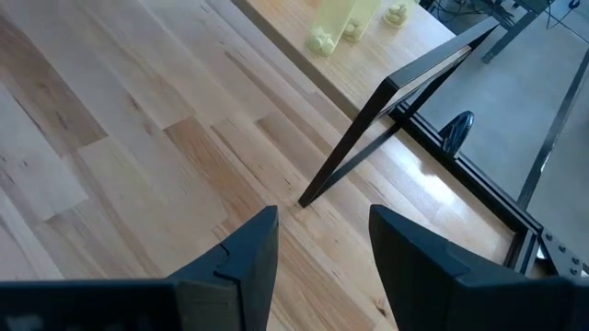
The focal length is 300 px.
- jaw alignment to the white-capped yellowish bottle at pixel (398, 14): Right 7.9 centimetres, up 9.2 centimetres.
- gripper advance to level with the white-capped yellowish bottle at pixel (398, 14): 20.8 centimetres.
